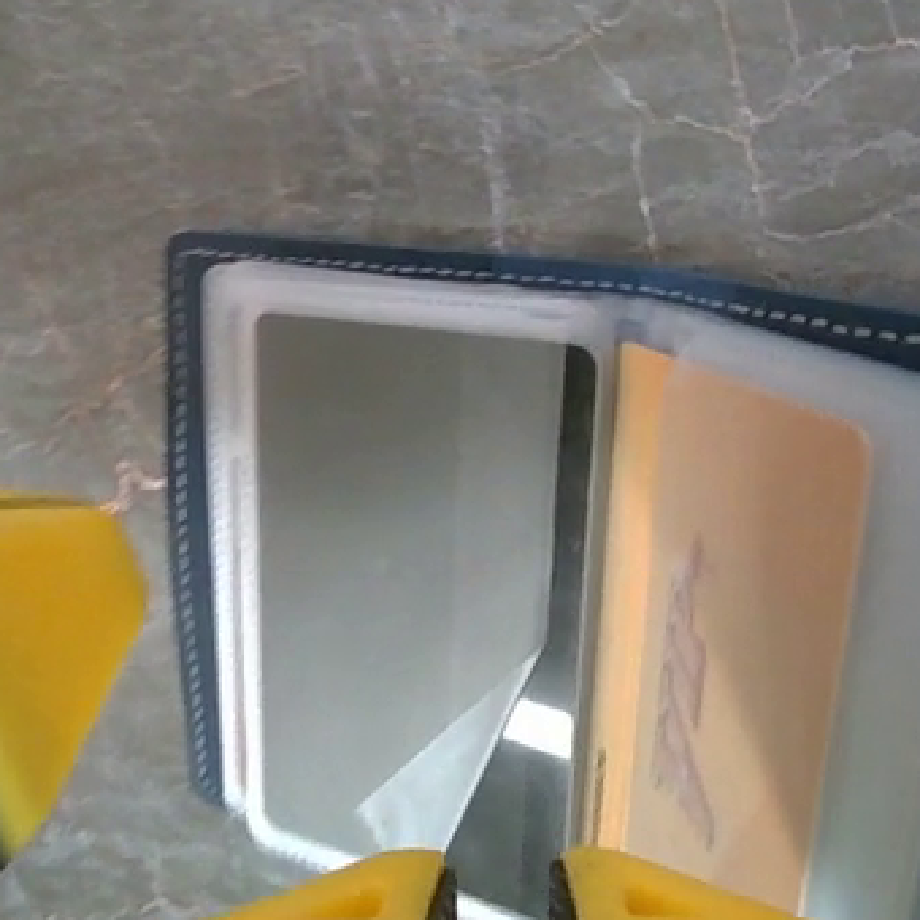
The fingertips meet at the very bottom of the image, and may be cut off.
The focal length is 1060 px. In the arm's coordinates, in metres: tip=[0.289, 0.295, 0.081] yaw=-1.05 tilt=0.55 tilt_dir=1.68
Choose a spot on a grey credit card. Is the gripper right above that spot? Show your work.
Grey credit card: pixel (399, 534)
Going straight down, the gripper lands at: (668, 719)
Error right in the image ≈ -0.048 m
Error up in the image ≈ 0.013 m
Image right, in the arm's axes = (cos(yaw), sin(yaw)) = (cos(-1.05), sin(-1.05)) = (0.498, -0.867)
Image up, in the arm's axes = (-sin(yaw), cos(yaw)) = (0.867, 0.498)
Move = error right × image right + error up × image up = -0.048 × (0.498, -0.867) + 0.013 × (0.867, 0.498) = (-0.013, 0.048) m
New position = tip + move = (0.289, 0.295) + (-0.013, 0.048) = (0.276, 0.343) m
Length of the move = √((-0.013)² + 0.048²) = 0.050 m
Lined up (within 0.02 m)? 0.050 ≥ 0.02, so no
